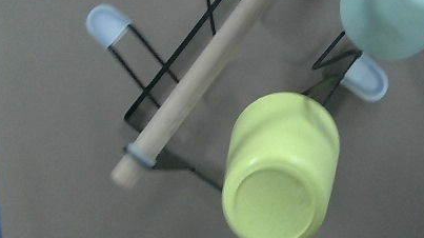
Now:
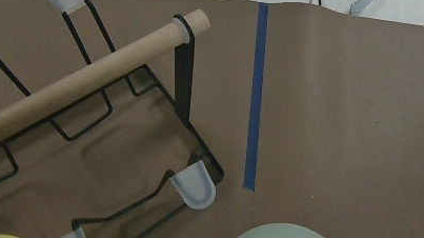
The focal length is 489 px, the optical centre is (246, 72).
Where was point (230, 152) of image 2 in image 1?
out of view
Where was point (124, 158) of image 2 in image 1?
[299, 13]
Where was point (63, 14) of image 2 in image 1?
out of view
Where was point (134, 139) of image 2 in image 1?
out of view
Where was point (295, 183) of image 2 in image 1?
out of view
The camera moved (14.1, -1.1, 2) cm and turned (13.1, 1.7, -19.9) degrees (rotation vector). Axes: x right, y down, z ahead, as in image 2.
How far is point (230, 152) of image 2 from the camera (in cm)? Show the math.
Match in image 1: out of view, so can't triangulate
Depth by eye ≈ 45.0 cm
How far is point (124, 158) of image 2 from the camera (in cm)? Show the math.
Match in image 1: (299, 13)
Lens distortion: small
Corrected for the turn = (299, 13) rotated by (-13.1, -1.7, 19.9) degrees = (282, 142)
Disparity in x = 282 - 124 = 158 px
Pixels from centre = 282 - 246 = 36 px
Depth = (focal length × move right - pixels from centre × move ahead) / disparity = (489 × 14.1 - 36 × 2) / 158 = (6894.9 - 72) / 158 = 6822.9 / 158 = 43.2 cm
